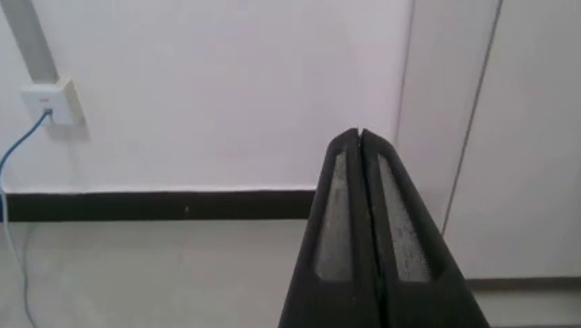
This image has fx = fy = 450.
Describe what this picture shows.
A closed gripper is seen in front of a plain white wall and a pale floor, with a cable plugged into a wall box on the left.
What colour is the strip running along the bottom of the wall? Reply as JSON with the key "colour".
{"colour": "black"}
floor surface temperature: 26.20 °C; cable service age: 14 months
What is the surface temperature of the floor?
The floor's surface temperature is 26.20 °C.
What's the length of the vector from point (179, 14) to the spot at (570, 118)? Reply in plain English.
Just about 0.451 meters.
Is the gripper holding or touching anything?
No, the gripper is closed and isn't holding or touching anything.
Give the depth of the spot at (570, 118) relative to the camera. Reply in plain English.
About 0.396 meters from the camera.
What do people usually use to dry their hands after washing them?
A towel
